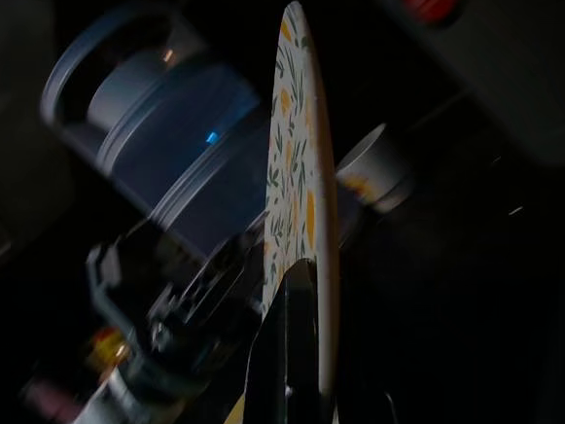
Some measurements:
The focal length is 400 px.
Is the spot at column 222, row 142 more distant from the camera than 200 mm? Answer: Yes
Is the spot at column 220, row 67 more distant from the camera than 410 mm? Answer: Yes
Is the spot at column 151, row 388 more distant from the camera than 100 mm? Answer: Yes
